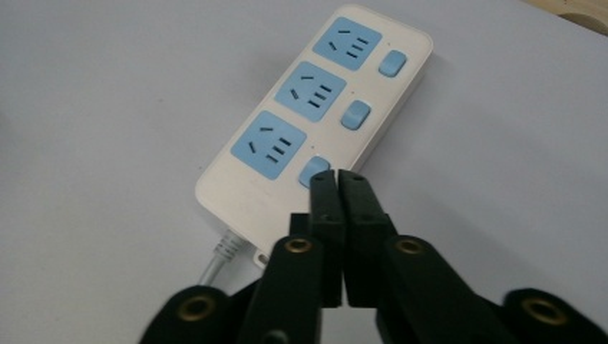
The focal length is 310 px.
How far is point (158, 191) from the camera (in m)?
0.212
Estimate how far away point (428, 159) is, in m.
0.195
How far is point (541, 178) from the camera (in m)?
0.180
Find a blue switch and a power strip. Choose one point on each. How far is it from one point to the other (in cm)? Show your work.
Blue switch: at (393, 62), depth ≈ 18.8 cm
Power strip: at (311, 132), depth ≈ 18.0 cm
Gap in the image plane ≈ 6.6 cm
Depth gap = 18.8 − 18.0 = 0.8 cm
Total distance = √(gap in the image plane² + depth gap²) = √(6.6² + 0.8²) = 6.6 cm
